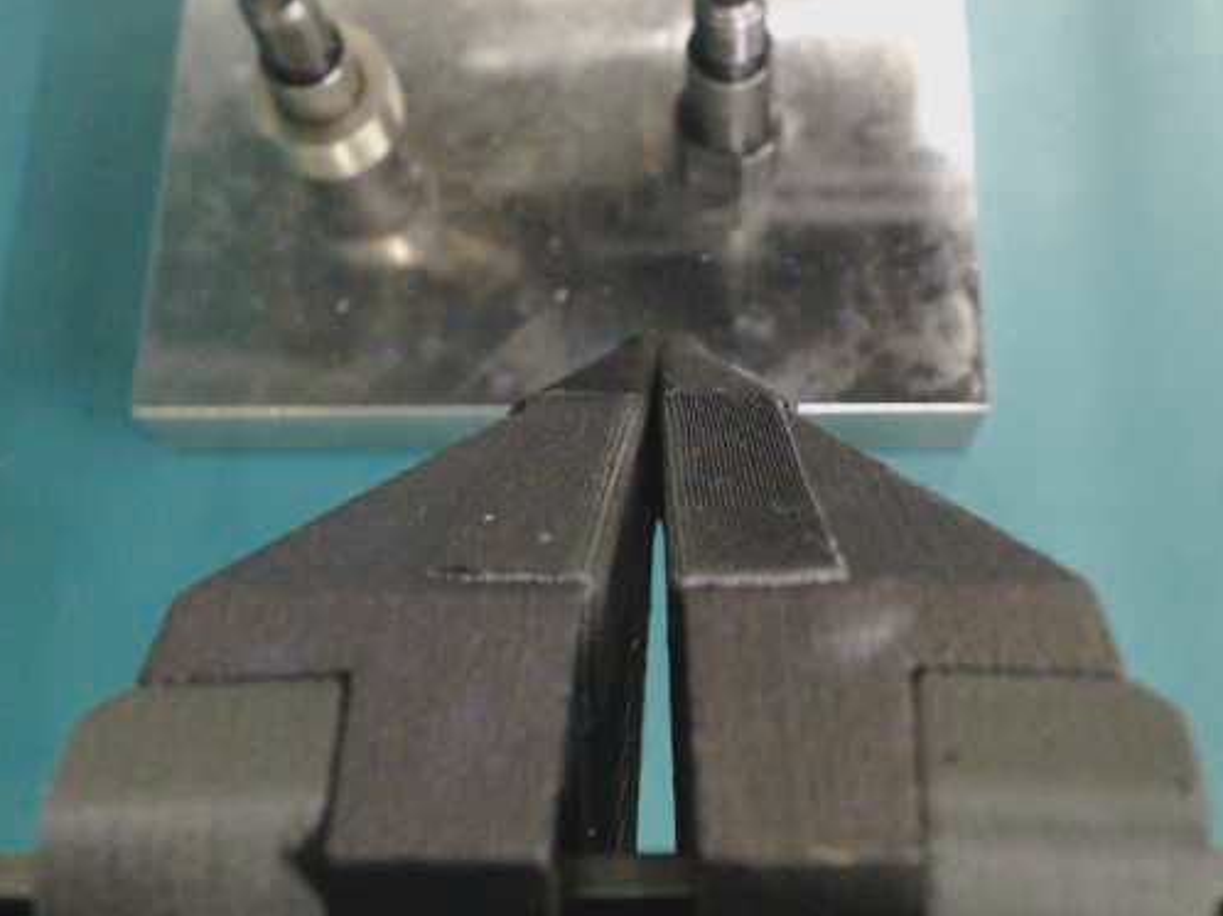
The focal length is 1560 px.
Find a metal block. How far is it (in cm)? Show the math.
Position in the image: (534, 40)
Endpoints: (163, 182), (973, 182)
Size in the image = 973 − 163 = 810 px
Real size ≈ 14.6 cm
Distance = focal length × real size / size in the image = 1560 × 14.6 / 810 = 28.1 cm
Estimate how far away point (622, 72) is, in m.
0.289
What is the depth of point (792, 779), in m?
0.077
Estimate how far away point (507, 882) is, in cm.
7.3
